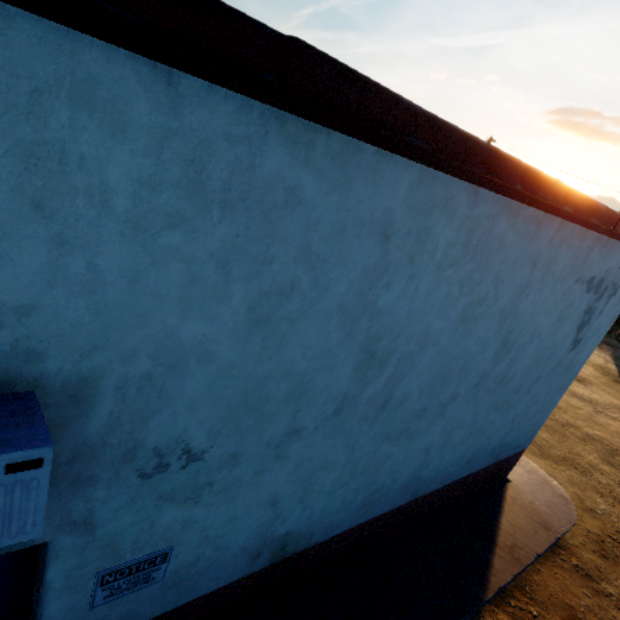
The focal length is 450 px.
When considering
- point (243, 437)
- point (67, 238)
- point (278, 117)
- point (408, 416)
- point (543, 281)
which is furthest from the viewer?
point (543, 281)

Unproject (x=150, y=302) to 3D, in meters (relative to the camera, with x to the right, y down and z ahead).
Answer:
(-0.80, -0.03, 2.17)

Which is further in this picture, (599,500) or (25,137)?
(599,500)

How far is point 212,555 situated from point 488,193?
372 centimetres

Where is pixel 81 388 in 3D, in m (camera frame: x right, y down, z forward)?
(-1.15, 0.40, 2.14)

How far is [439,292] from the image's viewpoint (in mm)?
3899

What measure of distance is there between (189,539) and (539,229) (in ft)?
13.8

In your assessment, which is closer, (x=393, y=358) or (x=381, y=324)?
(x=381, y=324)

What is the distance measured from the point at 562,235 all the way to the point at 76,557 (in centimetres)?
521

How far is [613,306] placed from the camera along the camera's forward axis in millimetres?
7570

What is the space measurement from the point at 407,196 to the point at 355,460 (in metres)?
2.70

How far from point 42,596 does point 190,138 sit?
293 centimetres

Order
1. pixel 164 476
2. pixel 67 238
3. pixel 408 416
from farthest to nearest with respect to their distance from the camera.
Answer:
pixel 408 416, pixel 164 476, pixel 67 238

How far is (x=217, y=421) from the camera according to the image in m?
2.90

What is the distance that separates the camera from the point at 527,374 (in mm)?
6586

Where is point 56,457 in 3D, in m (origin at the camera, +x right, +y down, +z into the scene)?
(-1.35, 0.78, 2.23)

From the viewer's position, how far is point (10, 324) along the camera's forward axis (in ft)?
5.87

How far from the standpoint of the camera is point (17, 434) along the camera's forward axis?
168cm

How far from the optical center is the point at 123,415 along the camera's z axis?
238 centimetres

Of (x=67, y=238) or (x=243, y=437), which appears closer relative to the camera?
(x=67, y=238)

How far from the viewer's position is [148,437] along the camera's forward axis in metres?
2.58

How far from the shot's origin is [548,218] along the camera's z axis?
4498 mm

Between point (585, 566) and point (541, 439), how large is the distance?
167 inches
